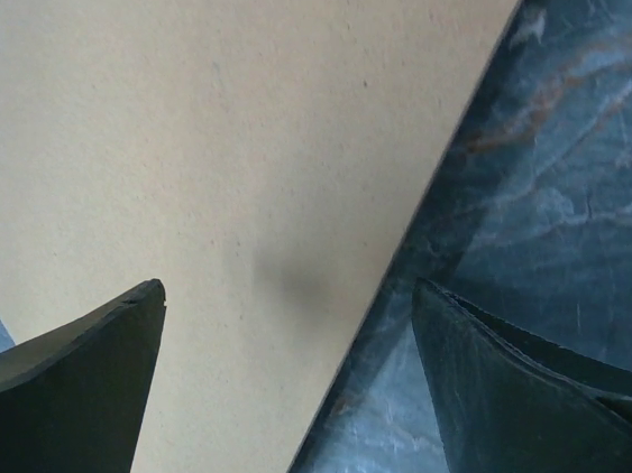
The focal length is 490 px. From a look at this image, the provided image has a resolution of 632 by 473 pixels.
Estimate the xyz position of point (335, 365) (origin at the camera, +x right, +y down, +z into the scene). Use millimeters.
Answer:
(6, 44, 167)

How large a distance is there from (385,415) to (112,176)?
0.161 meters

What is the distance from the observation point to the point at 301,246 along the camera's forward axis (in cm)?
16.8

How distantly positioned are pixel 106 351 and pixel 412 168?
0.310 feet

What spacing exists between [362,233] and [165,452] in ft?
0.486

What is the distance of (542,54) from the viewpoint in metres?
0.128

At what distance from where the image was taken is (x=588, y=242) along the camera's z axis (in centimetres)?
12.8

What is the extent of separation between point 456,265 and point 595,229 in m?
0.038

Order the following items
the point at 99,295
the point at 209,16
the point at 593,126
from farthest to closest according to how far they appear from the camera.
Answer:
the point at 99,295
the point at 209,16
the point at 593,126

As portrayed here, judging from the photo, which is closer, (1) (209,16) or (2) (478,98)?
(2) (478,98)

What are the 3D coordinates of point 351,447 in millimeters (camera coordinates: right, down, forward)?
(13, 77, 176)

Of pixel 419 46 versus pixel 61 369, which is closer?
pixel 61 369

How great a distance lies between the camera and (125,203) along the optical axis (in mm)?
219

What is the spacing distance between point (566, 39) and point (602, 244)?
0.174 feet

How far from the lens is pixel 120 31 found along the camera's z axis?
0.678 feet

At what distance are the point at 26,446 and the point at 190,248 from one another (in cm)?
13.2

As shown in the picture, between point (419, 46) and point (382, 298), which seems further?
point (382, 298)

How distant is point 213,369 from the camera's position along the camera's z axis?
0.661 feet

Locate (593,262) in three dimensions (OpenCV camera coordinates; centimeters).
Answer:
(7.1, 0.7, 12.7)

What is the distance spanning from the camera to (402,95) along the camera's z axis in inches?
5.52

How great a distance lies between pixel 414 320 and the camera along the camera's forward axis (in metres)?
0.150

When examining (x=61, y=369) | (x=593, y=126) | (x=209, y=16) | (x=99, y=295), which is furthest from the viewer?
(x=99, y=295)

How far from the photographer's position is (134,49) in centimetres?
20.4
